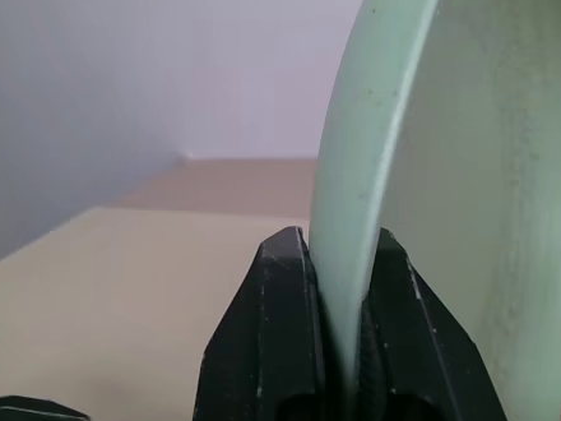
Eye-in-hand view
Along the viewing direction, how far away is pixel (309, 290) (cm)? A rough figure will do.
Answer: about 7 centimeters
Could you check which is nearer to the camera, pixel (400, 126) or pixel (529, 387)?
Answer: pixel (400, 126)
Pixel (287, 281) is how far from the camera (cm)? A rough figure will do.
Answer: about 7 centimeters
